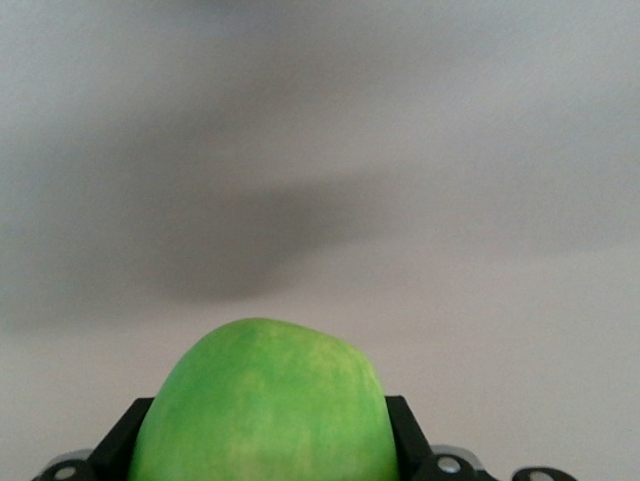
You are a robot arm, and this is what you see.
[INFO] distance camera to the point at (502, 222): 26.9 centimeters.
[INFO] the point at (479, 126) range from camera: 23.8 centimeters.
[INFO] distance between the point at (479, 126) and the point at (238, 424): 19.5 centimeters.
